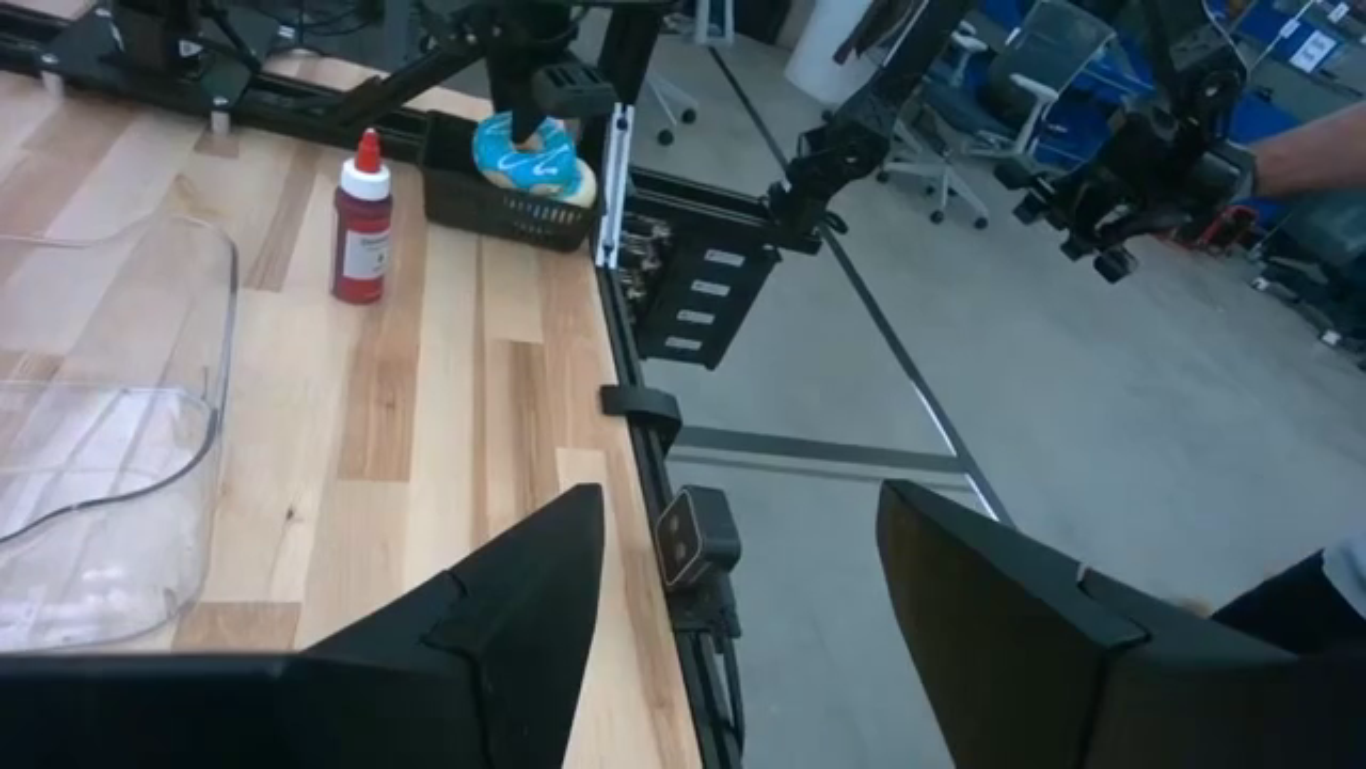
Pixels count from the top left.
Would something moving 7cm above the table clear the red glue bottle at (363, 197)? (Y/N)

N

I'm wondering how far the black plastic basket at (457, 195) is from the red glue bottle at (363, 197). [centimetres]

Approximately 14.1cm

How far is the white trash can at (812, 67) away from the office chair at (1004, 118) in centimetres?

Approximately 136.0cm

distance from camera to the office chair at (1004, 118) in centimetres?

Approximately 357.0cm

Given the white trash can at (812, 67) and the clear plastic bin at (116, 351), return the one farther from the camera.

The white trash can

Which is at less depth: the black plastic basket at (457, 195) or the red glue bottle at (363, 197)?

The red glue bottle

